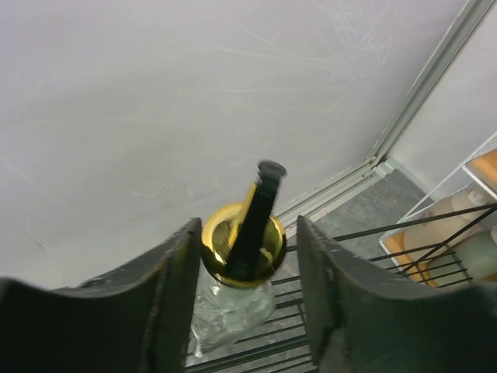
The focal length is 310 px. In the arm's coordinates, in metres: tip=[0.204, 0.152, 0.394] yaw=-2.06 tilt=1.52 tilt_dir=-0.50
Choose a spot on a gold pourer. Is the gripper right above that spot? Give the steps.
Gold pourer: at (244, 238)
Going straight down, the gripper lands at: (248, 227)
Gap right in the picture ≈ -0.003 m
Gap up in the picture ≈ -0.012 m
Picture right, in the arm's axes = (cos(yaw), sin(yaw)) = (cos(-2.06), sin(-2.06)) = (-0.470, -0.883)
Picture up, in the arm's axes = (-sin(yaw), cos(yaw)) = (0.883, -0.470)
Move = gap right × picture right + gap up × picture up = -0.003 × (-0.470, -0.883) + (-0.012) × (0.883, -0.470) = (-0.009, 0.008) m
Goal = tip + move = (0.204, 0.152) + (-0.009, 0.008) = (0.195, 0.160) m
Distance to move = √((-0.009)² + 0.008²) = 0.012 m
Lined up (within 0.02 m)? 0.012 < 0.02, so yes
